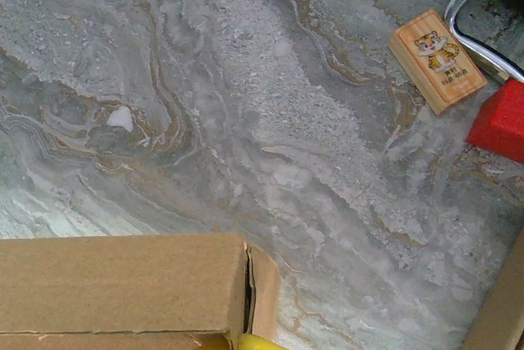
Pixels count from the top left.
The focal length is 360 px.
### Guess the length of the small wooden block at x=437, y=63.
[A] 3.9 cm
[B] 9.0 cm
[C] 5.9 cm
C

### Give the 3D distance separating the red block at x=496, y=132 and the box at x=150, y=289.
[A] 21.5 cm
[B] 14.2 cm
A

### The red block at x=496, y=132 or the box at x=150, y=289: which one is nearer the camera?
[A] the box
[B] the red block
A

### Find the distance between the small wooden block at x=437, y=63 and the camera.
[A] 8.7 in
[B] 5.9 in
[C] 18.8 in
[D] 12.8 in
A

